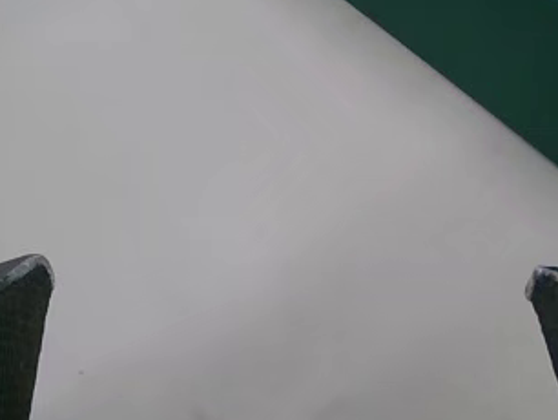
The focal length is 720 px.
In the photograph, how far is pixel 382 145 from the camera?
22.0 centimetres

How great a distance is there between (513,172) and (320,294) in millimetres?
67

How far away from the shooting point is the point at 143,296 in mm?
205

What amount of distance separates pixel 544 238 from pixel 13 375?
15.6 cm

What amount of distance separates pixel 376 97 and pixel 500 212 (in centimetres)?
5.4

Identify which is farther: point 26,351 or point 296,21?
point 296,21

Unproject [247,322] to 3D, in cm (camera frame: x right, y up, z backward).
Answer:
(-0.9, -3.1, -19.8)

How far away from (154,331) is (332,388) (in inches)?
2.08

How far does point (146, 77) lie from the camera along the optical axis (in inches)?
9.64

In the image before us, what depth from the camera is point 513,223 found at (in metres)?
0.202

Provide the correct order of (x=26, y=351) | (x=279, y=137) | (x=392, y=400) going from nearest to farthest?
(x=26, y=351)
(x=392, y=400)
(x=279, y=137)

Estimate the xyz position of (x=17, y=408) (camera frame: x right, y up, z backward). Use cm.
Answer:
(-3.2, -2.4, -8.4)

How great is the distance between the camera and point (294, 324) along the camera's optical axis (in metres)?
0.196

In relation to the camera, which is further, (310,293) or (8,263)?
(310,293)

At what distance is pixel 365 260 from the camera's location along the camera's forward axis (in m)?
0.202

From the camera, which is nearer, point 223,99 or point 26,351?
point 26,351

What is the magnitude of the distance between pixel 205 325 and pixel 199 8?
121 mm

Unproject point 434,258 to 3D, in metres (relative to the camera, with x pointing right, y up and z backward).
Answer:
(0.043, -0.014, -0.200)

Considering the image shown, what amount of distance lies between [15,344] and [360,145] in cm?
15.2

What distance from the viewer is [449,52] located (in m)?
0.218

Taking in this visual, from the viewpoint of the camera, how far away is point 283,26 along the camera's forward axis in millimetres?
248

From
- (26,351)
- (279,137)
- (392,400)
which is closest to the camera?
(26,351)

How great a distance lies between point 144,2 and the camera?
0.262 m
